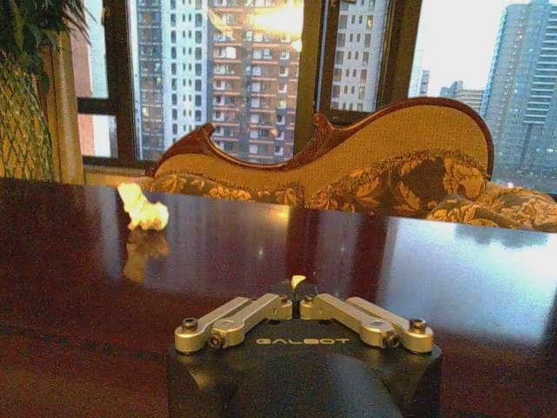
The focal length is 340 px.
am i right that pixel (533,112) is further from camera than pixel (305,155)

Yes

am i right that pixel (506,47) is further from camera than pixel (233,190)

Yes

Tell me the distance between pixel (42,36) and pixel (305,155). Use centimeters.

134

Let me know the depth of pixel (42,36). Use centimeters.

156

